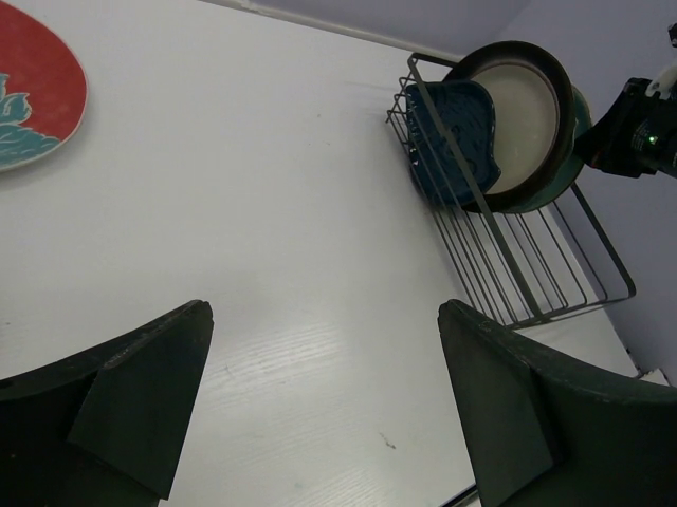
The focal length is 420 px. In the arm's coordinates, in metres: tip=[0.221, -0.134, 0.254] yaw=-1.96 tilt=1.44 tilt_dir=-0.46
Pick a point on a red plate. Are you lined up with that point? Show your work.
Red plate: pixel (43, 83)
Where the gripper would land if lowered straight down: (195, 414)
Gap right in the image ≈ -0.193 m
Gap up in the image ≈ 0.282 m
Image right, in the arm's axes = (cos(yaw), sin(yaw)) = (cos(-1.96), sin(-1.96)) = (-0.379, -0.925)
Image up, in the arm's axes = (-sin(yaw), cos(yaw)) = (0.925, -0.379)
Move = gap right × image right + gap up × image up = -0.193 × (-0.379, -0.925) + 0.282 × (0.925, -0.379) = (0.334, 0.072) m
Goal = tip + move = (0.221, -0.134) + (0.334, 0.072) = (0.555, -0.062) m
Length of the move = √(0.334² + 0.072²) = 0.342 m
Lined up (within 0.02 m)? 0.342 ≥ 0.02, so no
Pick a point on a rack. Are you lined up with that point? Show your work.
Rack: pixel (523, 290)
Where the gripper would land if lowered straight down: (195, 414)
Gap right in the image ≈ 0.311 m
Gap up in the image ≈ 0.137 m
Image right, in the arm's axes = (cos(yaw), sin(yaw)) = (cos(-1.96), sin(-1.96)) = (-0.379, -0.925)
Image up, in the arm's axes = (-sin(yaw), cos(yaw)) = (0.925, -0.379)
Move = gap right × image right + gap up × image up = 0.311 × (-0.379, -0.925) + 0.137 × (0.925, -0.379) = (0.009, -0.340) m
Goal = tip + move = (0.221, -0.134) + (0.009, -0.340) = (0.230, -0.474) m
Length of the move = √(0.009² + (-0.340)²) = 0.340 m
Lined up (within 0.02 m)? 0.340 ≥ 0.02, so no
